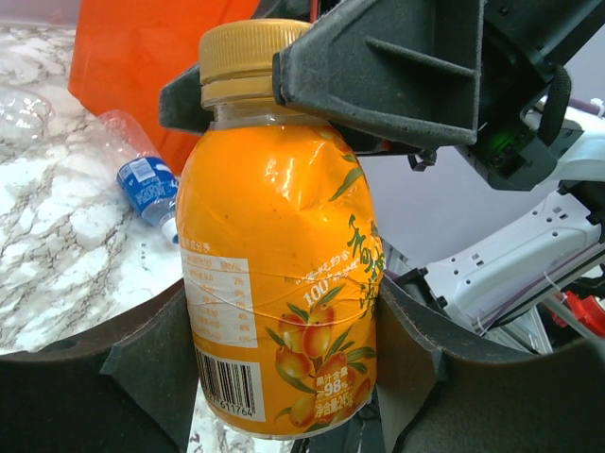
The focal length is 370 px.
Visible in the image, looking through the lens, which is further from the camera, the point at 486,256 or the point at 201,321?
the point at 486,256

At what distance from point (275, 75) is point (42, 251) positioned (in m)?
0.393

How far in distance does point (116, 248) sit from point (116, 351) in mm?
403

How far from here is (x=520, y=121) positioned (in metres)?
0.232

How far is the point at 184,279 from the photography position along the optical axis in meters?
0.112

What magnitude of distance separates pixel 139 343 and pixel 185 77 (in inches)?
3.39

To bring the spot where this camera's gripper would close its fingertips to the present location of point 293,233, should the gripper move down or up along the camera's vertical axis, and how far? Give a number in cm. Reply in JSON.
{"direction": "up", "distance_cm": 1.8}

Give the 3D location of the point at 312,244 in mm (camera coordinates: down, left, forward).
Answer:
(3, -2, 93)

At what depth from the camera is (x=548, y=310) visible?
122.6 cm

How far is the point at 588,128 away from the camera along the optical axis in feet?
0.946

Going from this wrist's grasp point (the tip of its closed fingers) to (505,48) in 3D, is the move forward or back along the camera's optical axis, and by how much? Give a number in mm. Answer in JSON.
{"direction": "forward", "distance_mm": 51}

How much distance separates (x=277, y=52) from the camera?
90 mm

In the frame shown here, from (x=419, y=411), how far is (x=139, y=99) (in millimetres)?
564

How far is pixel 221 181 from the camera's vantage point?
0.094 meters

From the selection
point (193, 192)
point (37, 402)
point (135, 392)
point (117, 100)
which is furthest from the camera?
point (117, 100)

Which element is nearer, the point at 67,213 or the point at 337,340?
the point at 337,340

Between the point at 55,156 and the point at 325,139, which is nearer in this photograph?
the point at 325,139

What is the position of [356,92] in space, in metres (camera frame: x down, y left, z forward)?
(-0.039, -0.014, 0.103)

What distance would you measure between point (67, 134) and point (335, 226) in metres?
0.546

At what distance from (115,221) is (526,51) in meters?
0.444

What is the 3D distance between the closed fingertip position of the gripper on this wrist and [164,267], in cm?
34.3

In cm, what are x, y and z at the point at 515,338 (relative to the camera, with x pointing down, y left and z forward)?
(26.1, -51.0, 89.1)

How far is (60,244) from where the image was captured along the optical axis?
392mm

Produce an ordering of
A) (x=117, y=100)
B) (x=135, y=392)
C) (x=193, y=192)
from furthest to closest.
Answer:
(x=117, y=100)
(x=193, y=192)
(x=135, y=392)

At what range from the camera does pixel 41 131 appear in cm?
44.1

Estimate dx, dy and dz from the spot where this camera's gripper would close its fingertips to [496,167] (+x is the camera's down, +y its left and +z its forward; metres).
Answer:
(-0.061, -0.134, 0.096)

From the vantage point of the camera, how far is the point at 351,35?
0.099 m
